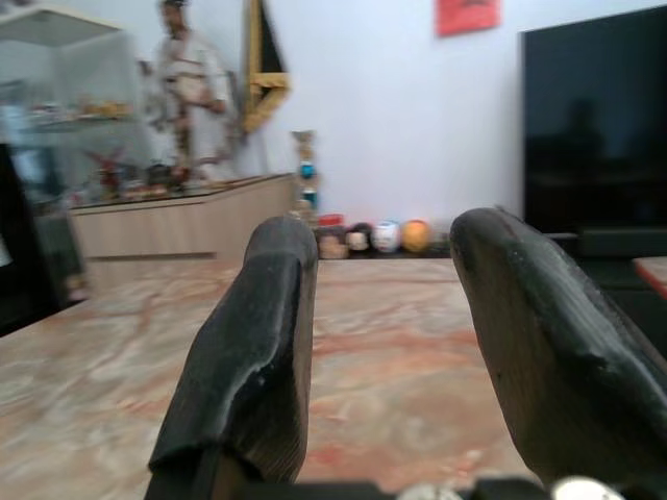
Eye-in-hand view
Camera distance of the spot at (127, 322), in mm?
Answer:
778 millimeters.
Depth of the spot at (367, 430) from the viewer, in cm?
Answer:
40.9 centimeters.
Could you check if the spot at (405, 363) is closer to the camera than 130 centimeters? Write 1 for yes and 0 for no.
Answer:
1
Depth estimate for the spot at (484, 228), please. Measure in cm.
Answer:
8.5 centimeters.
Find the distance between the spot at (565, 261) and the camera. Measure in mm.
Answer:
69 millimeters.
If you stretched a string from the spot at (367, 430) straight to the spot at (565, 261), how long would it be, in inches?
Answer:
15.1 inches.
